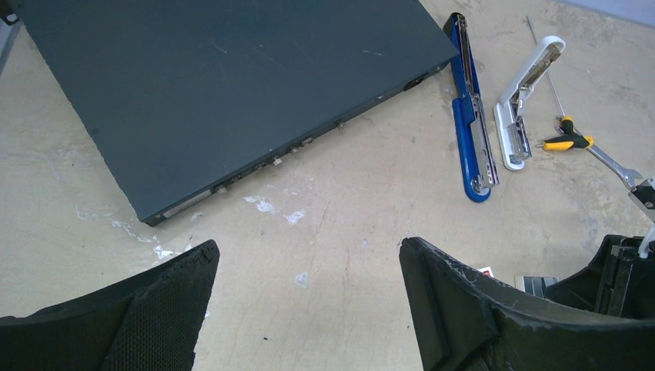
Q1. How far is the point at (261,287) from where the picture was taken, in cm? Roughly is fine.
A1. 35 cm

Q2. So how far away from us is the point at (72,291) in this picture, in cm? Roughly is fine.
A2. 31 cm

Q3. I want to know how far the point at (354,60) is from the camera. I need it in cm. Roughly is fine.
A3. 41 cm

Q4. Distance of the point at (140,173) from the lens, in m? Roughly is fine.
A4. 0.31 m

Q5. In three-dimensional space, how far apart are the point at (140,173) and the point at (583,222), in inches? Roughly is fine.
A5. 23 in

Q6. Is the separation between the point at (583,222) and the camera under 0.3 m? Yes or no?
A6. no

